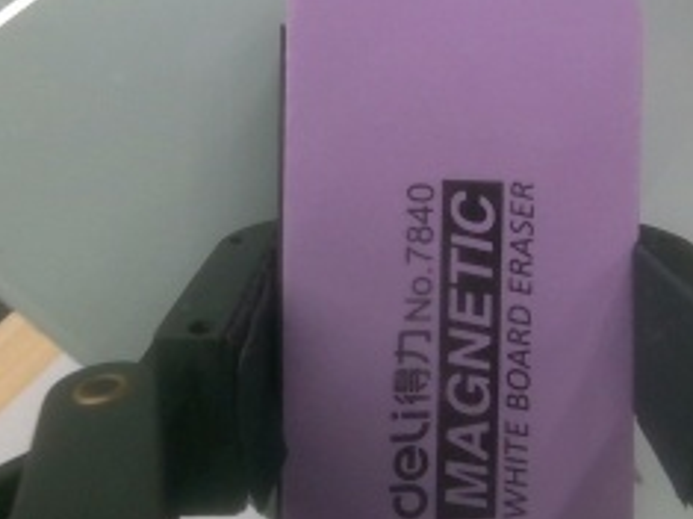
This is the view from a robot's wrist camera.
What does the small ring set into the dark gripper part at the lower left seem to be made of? Brass-coloured metal
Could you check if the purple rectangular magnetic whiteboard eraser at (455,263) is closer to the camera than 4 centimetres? no
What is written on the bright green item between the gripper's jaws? The item between the jaws isn't green but purple, and its text includes "MAGNETIC".
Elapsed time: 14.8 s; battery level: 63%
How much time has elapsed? 14.8 s
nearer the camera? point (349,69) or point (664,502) point (349,69)
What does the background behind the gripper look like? It is mostly a plain, smooth grey surface, with a bit of light wood colour at the left edge.
